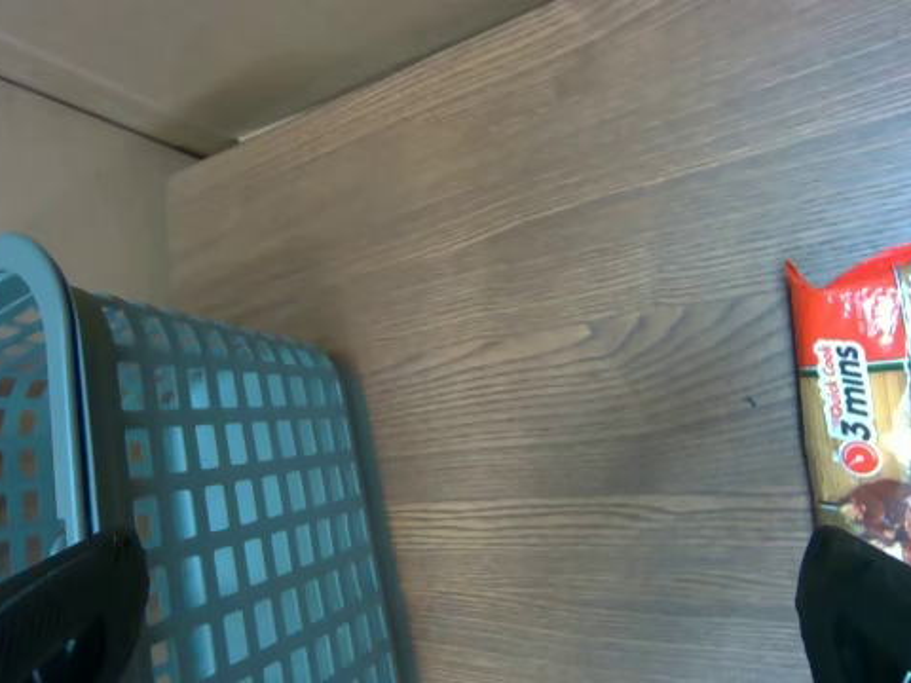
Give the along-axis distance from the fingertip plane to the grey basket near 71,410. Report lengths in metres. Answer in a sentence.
In the gripper's forward direction, the gap from the tips to the grey basket near 71,410 measures 0.171 m.
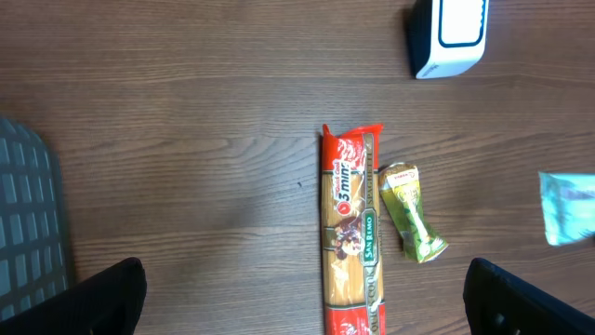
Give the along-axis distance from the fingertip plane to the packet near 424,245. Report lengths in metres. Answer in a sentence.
In the gripper's forward direction, the gap from the tips to the packet near 424,245 measures 0.242 m.
